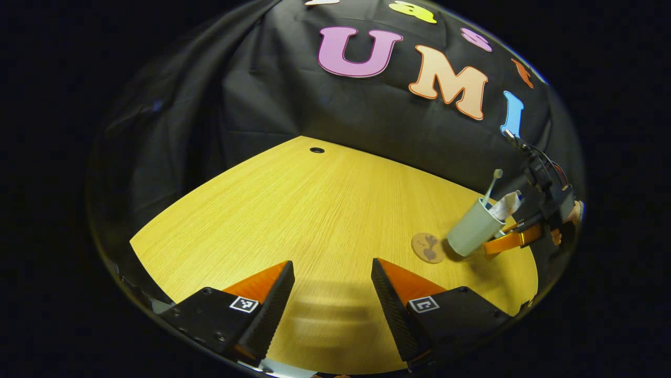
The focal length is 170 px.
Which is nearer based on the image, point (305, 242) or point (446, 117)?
point (305, 242)

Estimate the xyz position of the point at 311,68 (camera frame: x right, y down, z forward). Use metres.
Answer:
(-0.087, -0.522, 0.451)

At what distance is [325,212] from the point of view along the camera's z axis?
0.316m

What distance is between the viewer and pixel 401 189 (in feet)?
1.491

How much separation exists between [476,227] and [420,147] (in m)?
0.469

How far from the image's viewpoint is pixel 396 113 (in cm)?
51.9

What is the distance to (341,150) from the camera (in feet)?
2.035

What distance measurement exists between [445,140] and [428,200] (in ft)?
1.042

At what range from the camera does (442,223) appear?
0.352 metres

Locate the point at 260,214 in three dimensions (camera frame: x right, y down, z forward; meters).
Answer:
(-0.132, 0.043, 0.275)

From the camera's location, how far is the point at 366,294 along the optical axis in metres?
0.186

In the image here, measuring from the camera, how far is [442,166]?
59.0 centimetres

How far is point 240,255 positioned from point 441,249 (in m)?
0.358

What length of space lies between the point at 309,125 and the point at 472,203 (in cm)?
73.2

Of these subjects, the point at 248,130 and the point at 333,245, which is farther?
the point at 248,130

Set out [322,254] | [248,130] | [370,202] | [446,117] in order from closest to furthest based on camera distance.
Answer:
[322,254] → [370,202] → [446,117] → [248,130]

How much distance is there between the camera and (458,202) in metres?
0.466

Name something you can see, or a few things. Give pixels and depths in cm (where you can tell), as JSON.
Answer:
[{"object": "round coaster", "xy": [428, 247], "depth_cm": 27.5}, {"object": "cup", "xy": [474, 228], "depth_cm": 20.5}, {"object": "toothbrush", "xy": [491, 185]}]
